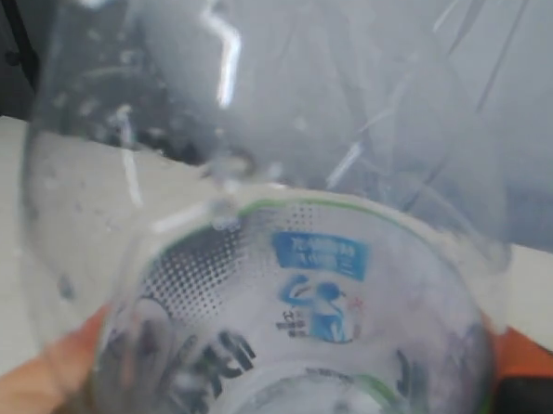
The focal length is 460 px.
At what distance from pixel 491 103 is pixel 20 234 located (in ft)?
1.446

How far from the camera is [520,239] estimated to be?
0.431 m

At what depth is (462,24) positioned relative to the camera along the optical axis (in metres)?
0.352

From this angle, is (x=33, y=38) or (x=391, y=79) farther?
(x=33, y=38)

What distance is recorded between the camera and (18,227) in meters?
0.455

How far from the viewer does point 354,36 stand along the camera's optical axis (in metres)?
0.373

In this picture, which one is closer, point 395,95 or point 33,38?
point 395,95

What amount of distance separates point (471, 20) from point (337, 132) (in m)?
0.132

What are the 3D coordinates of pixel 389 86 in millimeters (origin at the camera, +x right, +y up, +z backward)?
(95, 101, -378)

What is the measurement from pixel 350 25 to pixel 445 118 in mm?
111

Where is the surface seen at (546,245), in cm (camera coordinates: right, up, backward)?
(24.5, -3.5, -42.1)

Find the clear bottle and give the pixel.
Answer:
[317, 285]

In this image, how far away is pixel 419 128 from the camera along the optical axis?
0.381m

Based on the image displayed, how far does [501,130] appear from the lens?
38.4 centimetres

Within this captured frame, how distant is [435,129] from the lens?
1.254 feet

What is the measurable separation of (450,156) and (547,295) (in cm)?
12.7

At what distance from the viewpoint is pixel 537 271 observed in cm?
34.3
